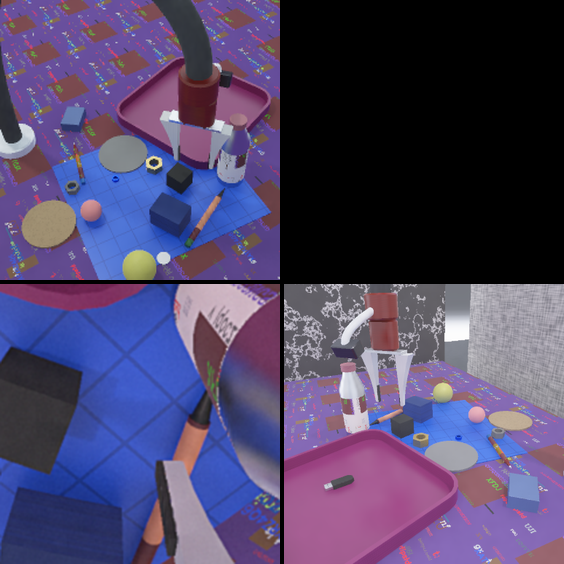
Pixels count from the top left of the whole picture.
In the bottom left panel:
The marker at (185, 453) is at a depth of 217 mm.
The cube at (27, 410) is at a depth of 172 mm.
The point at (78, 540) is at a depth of 213 mm.
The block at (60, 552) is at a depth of 203 mm.
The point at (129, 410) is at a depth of 216 mm.
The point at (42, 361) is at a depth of 196 mm.
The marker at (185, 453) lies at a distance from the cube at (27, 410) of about 85 mm.
